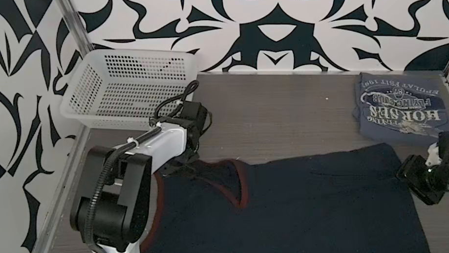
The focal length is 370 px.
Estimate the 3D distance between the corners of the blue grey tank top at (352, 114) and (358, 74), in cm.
16.5
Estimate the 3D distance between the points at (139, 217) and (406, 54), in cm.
101.1
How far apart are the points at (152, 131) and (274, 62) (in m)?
0.668
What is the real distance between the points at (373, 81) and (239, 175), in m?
0.526
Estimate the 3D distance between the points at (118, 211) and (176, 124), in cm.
23.9
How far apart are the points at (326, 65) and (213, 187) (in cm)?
58.1
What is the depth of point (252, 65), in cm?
126.9
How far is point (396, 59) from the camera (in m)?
1.248
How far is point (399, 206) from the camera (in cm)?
93.9
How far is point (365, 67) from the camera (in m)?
1.266
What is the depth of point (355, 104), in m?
1.148
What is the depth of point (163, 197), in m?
0.948
